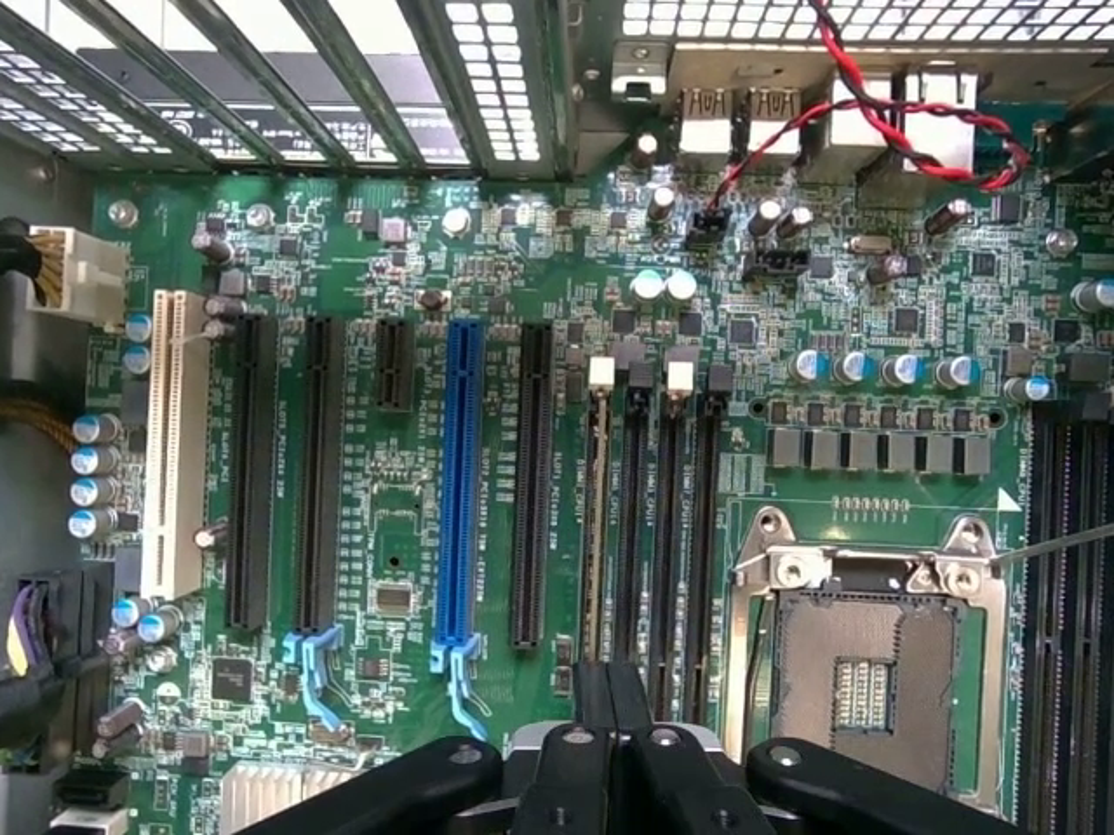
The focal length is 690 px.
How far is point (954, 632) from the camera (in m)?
0.19
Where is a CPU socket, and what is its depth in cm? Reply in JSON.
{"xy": [869, 670], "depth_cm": 19.2}
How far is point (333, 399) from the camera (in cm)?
19.9
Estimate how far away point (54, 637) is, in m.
0.18
